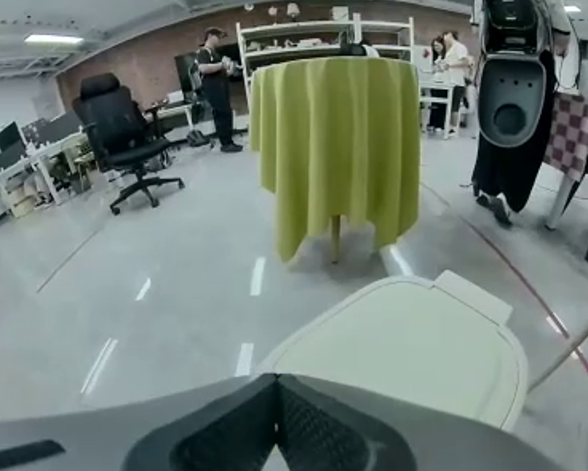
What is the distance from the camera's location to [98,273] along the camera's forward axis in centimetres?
102.6

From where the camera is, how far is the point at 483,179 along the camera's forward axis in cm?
126.0

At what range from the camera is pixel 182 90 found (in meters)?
4.236

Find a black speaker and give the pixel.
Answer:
[513, 101]

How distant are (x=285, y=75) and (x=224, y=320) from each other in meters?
0.782

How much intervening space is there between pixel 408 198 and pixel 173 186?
2070 mm

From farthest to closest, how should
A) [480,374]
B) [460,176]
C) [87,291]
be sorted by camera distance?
[460,176] > [87,291] > [480,374]

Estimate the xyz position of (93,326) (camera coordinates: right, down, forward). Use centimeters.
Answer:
(-78.4, 34.0, 72.9)

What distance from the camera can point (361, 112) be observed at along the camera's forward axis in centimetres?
63.5

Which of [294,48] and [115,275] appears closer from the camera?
[115,275]

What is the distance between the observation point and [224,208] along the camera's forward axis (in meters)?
1.535

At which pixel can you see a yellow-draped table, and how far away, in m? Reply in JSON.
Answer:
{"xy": [331, 147], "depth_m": 0.695}

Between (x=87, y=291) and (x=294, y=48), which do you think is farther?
(x=294, y=48)

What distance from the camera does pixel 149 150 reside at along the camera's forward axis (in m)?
1.603

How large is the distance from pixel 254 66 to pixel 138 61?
2.616 m

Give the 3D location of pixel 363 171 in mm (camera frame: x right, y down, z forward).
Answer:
(206, -192, 702)

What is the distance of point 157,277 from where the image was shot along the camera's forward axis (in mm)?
972

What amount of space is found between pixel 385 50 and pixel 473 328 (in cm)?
554.2

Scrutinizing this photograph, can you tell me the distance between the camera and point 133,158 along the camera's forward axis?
5.011 ft
